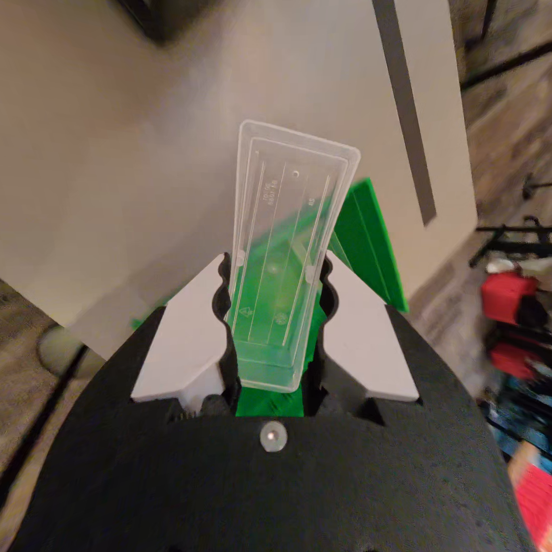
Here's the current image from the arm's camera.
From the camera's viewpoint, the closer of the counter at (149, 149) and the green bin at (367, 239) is the counter.
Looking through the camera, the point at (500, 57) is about 1598 millimeters away.
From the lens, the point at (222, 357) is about 70 millimeters away.
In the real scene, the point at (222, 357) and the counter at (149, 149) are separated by 268 millimeters, point to point.
